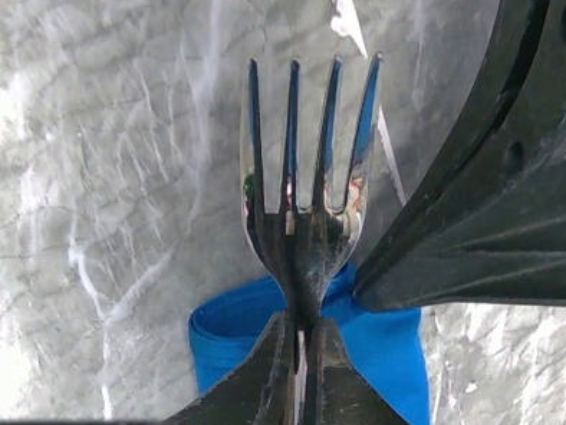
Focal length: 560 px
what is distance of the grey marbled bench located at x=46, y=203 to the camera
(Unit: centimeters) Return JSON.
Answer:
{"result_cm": 16.6}
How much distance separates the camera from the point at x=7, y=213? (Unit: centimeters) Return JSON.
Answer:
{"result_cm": 16.2}
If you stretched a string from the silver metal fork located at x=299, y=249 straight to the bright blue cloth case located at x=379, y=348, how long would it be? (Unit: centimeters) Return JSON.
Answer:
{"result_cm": 8.5}
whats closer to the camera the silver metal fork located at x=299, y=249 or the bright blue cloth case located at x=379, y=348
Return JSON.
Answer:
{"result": "silver metal fork"}
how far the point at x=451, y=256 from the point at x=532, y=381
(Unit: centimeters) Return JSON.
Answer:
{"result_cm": 13.0}
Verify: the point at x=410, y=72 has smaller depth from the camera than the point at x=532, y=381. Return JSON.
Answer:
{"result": true}
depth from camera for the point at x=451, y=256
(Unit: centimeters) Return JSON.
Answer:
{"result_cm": 16.2}
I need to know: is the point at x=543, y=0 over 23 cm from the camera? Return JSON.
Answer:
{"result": false}
